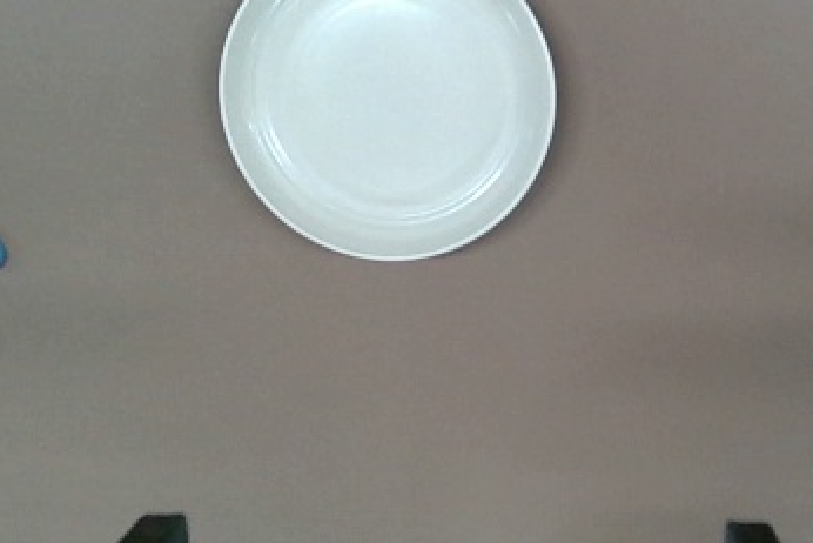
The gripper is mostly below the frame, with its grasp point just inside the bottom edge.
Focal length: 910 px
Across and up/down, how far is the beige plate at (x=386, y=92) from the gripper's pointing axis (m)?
Shift 0.070 m to the left and 0.085 m up.
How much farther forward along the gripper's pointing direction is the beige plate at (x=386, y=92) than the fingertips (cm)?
About 40.7 cm along the axis.
